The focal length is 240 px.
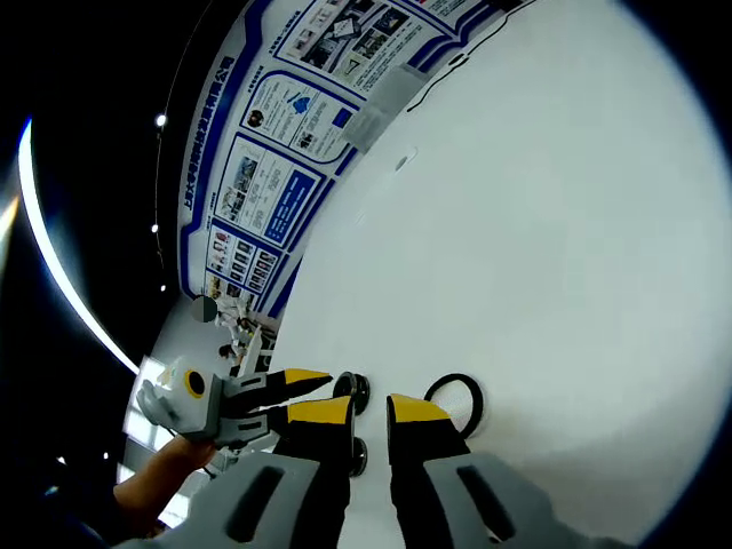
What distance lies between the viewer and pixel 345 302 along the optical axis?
373mm

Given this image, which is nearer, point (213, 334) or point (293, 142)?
point (293, 142)

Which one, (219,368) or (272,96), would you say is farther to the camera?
(219,368)

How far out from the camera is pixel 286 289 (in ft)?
11.339

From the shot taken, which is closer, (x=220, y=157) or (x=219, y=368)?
(x=220, y=157)

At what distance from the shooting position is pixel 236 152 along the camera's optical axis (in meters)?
1.905

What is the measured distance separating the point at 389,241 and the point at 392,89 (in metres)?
0.870

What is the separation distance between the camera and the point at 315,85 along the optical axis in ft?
4.876

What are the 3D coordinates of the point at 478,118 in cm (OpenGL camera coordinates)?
(15.0, 22.9, -25.4)

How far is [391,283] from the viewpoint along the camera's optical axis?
10.77 inches

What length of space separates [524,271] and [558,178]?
0.077m

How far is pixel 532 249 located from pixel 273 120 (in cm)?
236.4

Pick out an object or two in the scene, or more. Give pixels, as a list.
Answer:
- ring (458, 388)

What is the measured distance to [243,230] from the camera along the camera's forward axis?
264.0 cm

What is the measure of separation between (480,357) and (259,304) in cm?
407.9

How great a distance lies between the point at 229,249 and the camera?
2.863 m

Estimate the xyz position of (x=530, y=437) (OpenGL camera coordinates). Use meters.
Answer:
(0.078, -0.075, -0.081)

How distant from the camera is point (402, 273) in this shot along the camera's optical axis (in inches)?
10.35
